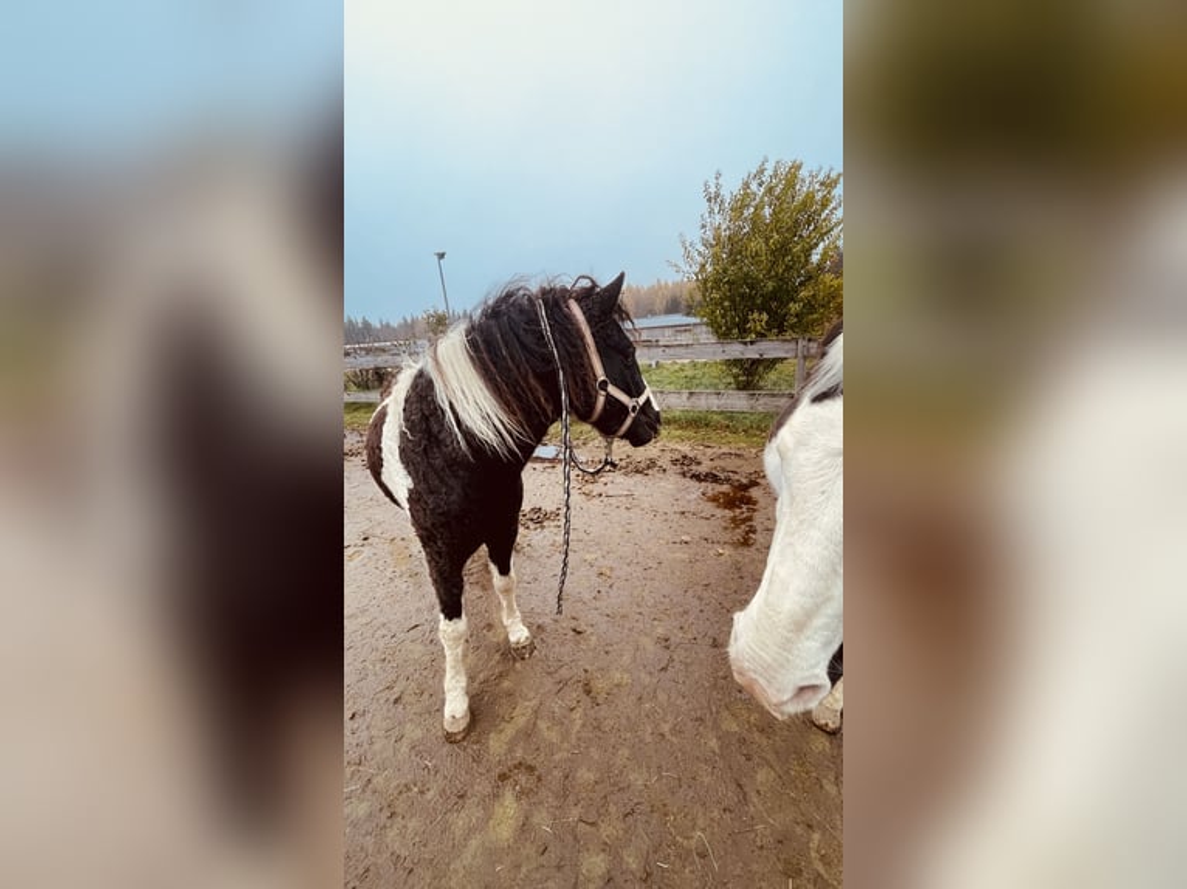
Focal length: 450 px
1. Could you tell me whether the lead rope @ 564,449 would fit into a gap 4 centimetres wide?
yes
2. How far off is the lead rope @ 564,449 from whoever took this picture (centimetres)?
143.5
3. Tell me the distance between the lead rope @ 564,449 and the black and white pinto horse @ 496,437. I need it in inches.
9.1
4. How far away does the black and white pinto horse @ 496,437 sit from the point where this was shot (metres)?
1.472
